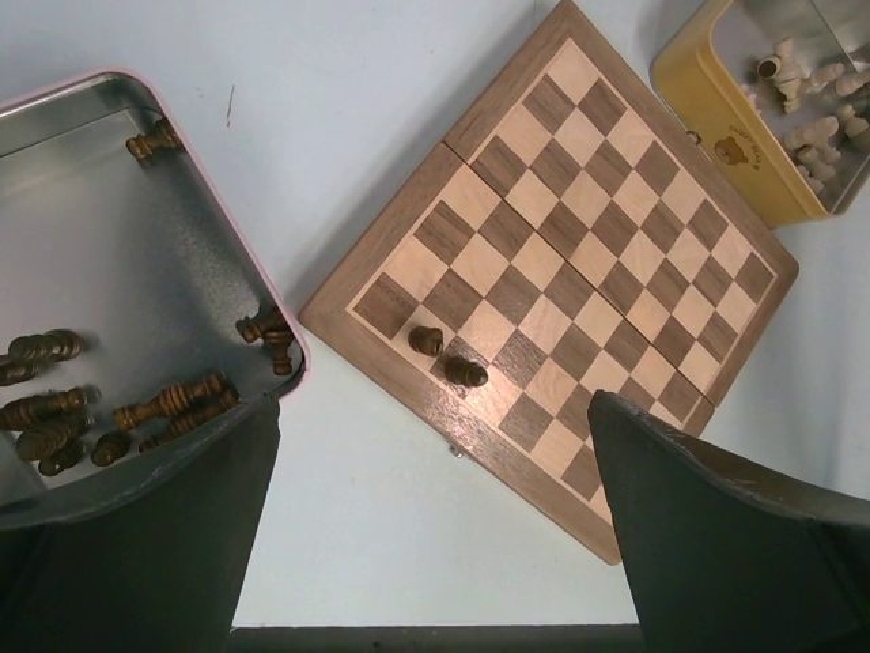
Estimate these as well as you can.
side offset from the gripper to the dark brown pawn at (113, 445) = left 17.0 cm
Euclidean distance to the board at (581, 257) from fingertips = 24.4 cm
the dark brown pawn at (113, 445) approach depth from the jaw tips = 4.9 cm
